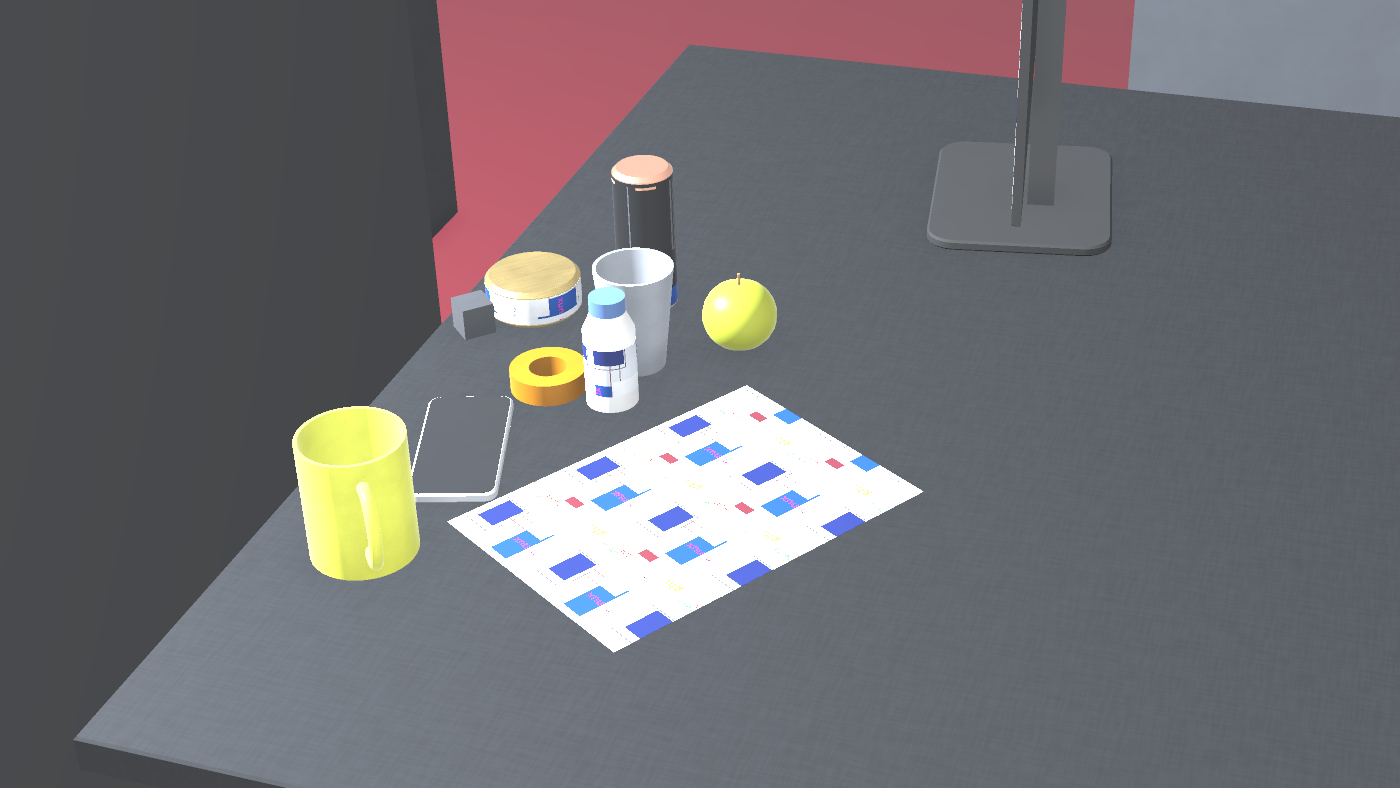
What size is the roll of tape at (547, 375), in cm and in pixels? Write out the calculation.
Real size ~ 6.0 cm
Opposite edges: (510, 379), (583, 373)
Size in the image = sqrt((583 - 510)**2 + (379 - 373)**2) = 73 px
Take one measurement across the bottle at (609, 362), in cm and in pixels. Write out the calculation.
Real size ~ 10.4 cm
Opposite edges: (605, 287), (613, 412)
Size in the image = sqrt((613 - 605)**2 + (412 - 287)**2) = 125 px
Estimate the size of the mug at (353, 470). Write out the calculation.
Real size ~ 12.9 cm
Opposite edges: (345, 407), (369, 579)
Size in the image = sqrt((369 - 345)**2 + (579 - 407)**2) = 174 px
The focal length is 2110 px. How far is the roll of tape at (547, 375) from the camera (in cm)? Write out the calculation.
Depth = focal length * real size / size in the image = 2110 * 6.0 / 73 = 173.4 cm
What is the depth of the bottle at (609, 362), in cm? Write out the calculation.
Depth = focal length * real size / size in the image = 2110 * 10.4 / 125 = 175.6 cm
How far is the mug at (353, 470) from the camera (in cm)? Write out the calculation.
Depth = focal length * real size / size in the image = 2110 * 12.9 / 174 = 156.4 cm
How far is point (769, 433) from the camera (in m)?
1.693
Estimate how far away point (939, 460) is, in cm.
165.3
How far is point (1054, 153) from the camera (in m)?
1.972
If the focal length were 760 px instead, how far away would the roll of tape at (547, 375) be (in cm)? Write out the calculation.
Depth = focal length * real size / size in the image = 760 * 6.0 / 73 = 62.5 cm
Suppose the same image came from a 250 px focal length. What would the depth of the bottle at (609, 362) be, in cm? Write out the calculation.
Depth = focal length * real size / size in the image = 250 * 10.4 / 125 = 20.8 cm
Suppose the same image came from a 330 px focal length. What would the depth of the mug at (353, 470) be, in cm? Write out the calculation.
Depth = focal length * real size / size in the image = 330 * 12.9 / 174 = 24.5 cm
